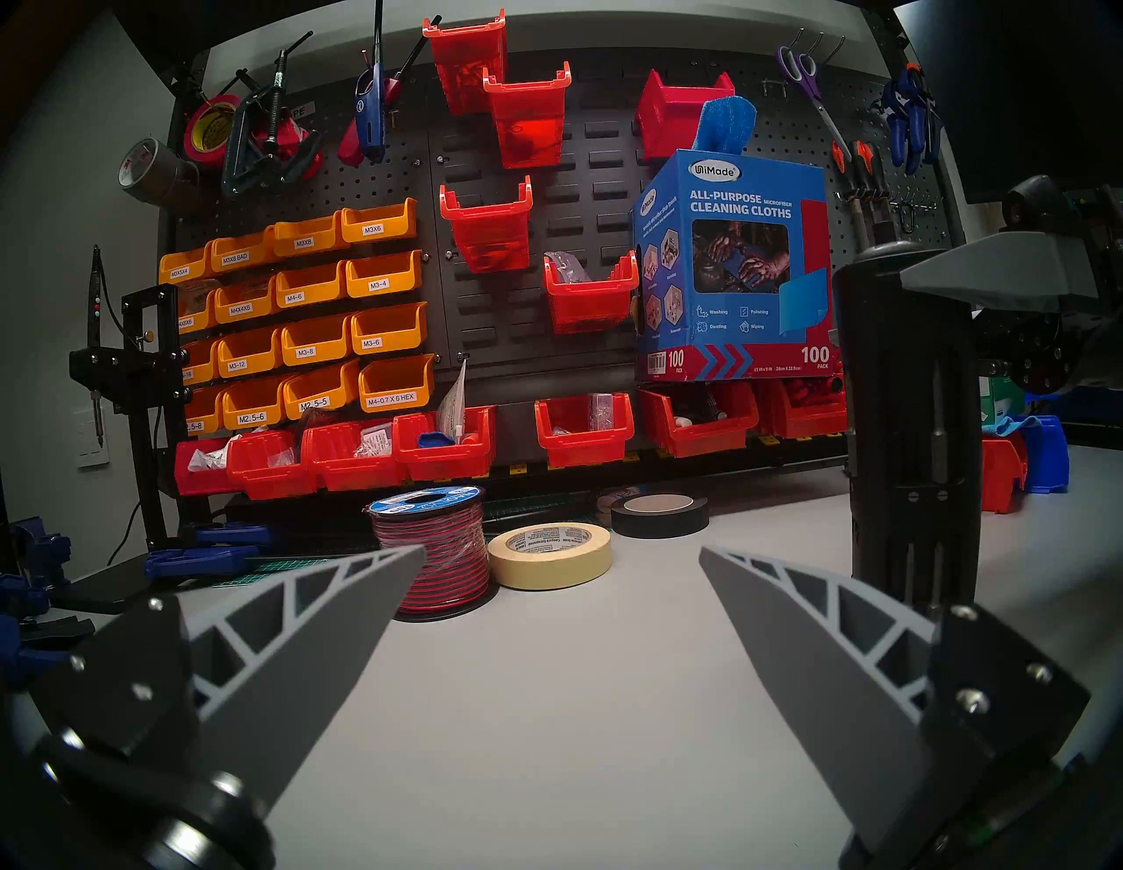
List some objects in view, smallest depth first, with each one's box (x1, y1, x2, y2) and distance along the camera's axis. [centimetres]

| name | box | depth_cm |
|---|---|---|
| beige masking tape roll | [488, 522, 612, 590] | 35.1 |
| blue clamp | [144, 546, 260, 580] | 40.7 |
| blue cleaning cloths box | [633, 150, 841, 381] | 41.8 |
| black tape roll | [611, 493, 709, 539] | 43.7 |
| red plastic bin | [392, 406, 496, 481] | 45.8 |
| red plastic bin | [535, 393, 634, 468] | 45.8 |
| red plastic bin | [227, 430, 318, 500] | 45.9 |
| red plastic bin | [174, 438, 240, 496] | 46.1 |
| red plastic bin | [422, 9, 507, 115] | 46.3 |
| red plastic bin | [752, 376, 848, 438] | 47.0 |
| red plastic bin | [303, 421, 406, 491] | 47.7 |
| red plastic bin | [483, 61, 572, 169] | 47.8 |
| red plastic bin | [639, 381, 759, 458] | 47.8 |
| red plastic bin | [440, 175, 533, 273] | 48.2 |
| red plastic bin | [544, 251, 639, 334] | 48.4 |
| red plastic bin | [636, 69, 735, 160] | 50.3 |
| purple scissors | [776, 29, 852, 164] | 52.7 |

